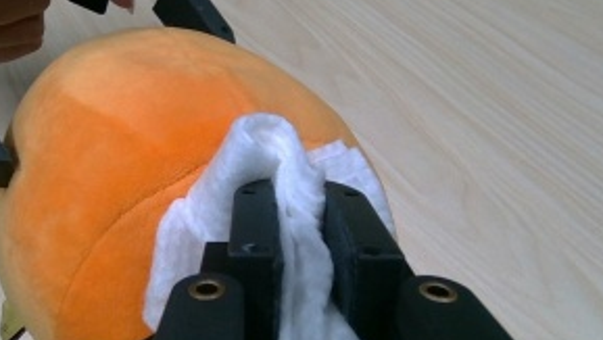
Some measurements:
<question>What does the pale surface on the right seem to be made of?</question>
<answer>It seems to be made of light wood or a wood-look laminate.</answer>
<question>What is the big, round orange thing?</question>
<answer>It looks like a plush toy or cushion.</answer>
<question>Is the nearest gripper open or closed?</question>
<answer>It is mostly closed, with its jaws pinching something between them.</answer>
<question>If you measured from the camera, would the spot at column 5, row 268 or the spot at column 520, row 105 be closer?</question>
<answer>the spot at column 5, row 268</answer>
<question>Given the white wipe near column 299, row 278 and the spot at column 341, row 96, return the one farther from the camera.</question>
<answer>the spot at column 341, row 96</answer>
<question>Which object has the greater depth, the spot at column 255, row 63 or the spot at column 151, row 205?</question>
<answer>the spot at column 255, row 63</answer>
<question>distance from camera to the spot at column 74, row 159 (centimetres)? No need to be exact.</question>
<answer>10 centimeters</answer>
